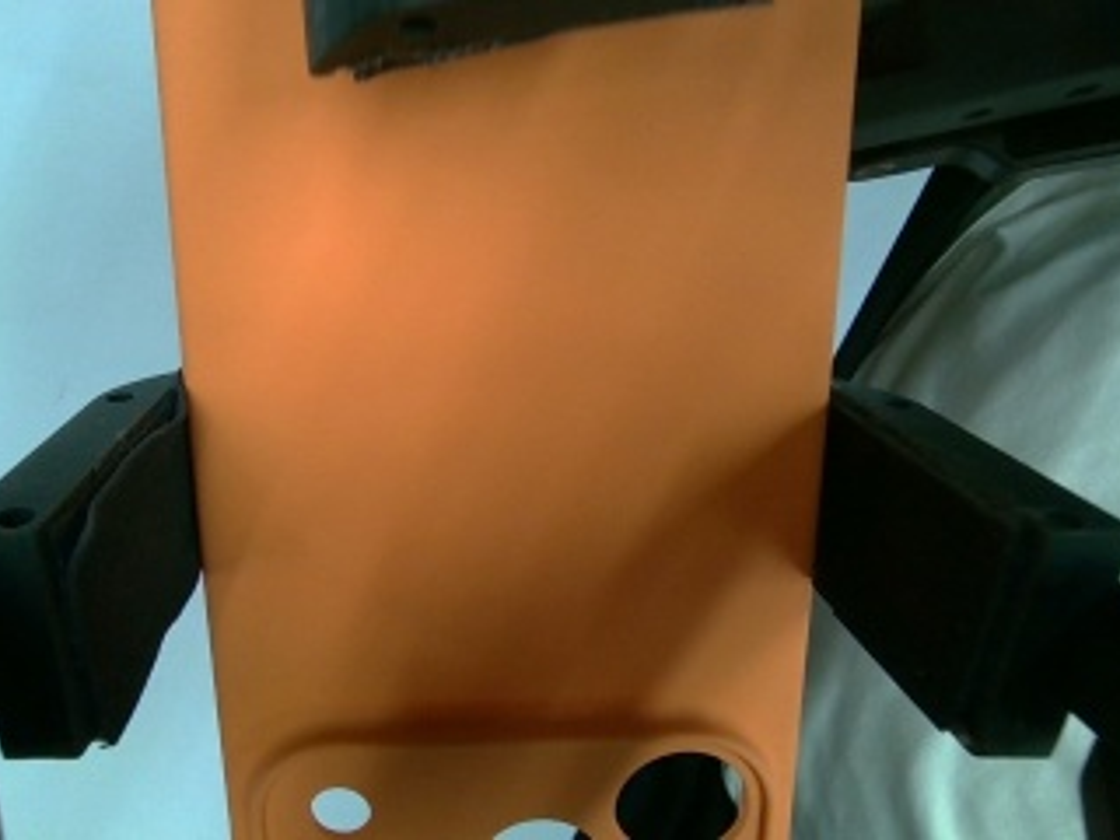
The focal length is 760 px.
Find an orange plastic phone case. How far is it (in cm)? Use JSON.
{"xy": [505, 239], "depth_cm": 7.8}
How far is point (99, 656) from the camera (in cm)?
6.8
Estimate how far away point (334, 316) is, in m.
0.079
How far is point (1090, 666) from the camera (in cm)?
6.0
